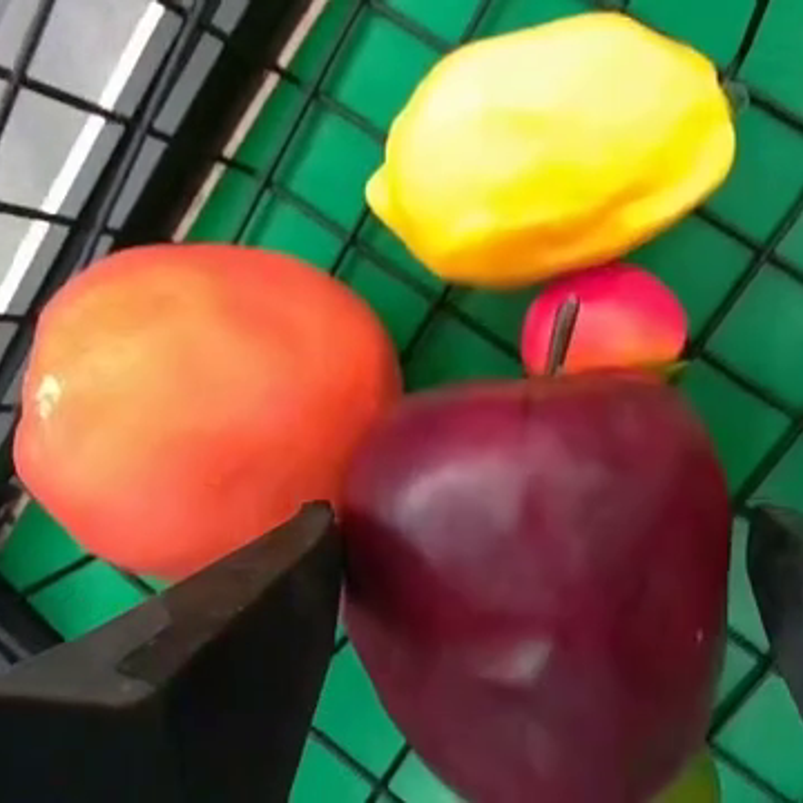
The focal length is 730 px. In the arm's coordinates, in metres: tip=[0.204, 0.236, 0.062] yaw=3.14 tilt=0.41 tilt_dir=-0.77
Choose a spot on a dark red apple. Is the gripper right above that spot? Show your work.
Dark red apple: at (534, 560)
Spot straight below the gripper: (550, 534)
Gap right in the picture ≈ 0.003 m
Gap up in the picture ≈ 0.002 m
Picture right, in the arm's axes = (cos(yaw), sin(yaw)) = (cos(3.14), sin(3.14)) = (-1.000, 0.002)
Picture up, in the arm's axes = (-sin(yaw), cos(yaw)) = (-0.002, -1.000)
Move = gap right · picture right + gap up · picture up = 0.003 · (-1.000, 0.002) + 0.002 · (-0.002, -1.000) = (-0.003, -0.002) m
Goal = tip + move = (0.204, 0.236) + (-0.003, -0.002) = (0.201, 0.234) m
Distance to move = √((-0.003)² + (-0.002)²) = 0.004 m
Lined up (within 0.02 m)? 0.004 < 0.02, so yes
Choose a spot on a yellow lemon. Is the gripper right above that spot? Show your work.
Yellow lemon: at (556, 139)
Spot straight below the gripper: (550, 534)
Gap right in the picture ≈ -0.002 m
Gap up in the picture ≈ 0.063 m
Picture right, in the arm's axes = (cos(yaw), sin(yaw)) = (cos(3.14), sin(3.14)) = (-1.000, 0.002)
Picture up, in the arm's axes = (-sin(yaw), cos(yaw)) = (-0.002, -1.000)
Move = gap right · picture right + gap up · picture up = -0.002 · (-1.000, 0.002) + 0.063 · (-0.002, -1.000) = (0.002, -0.063) m
Goal = tip + move = (0.204, 0.236) + (0.002, -0.063) = (0.206, 0.173) m
Distance to move = √(0.002² + (-0.063)²) = 0.063 m
Lined up (within 0.02 m)? 0.063 ≥ 0.02, so no
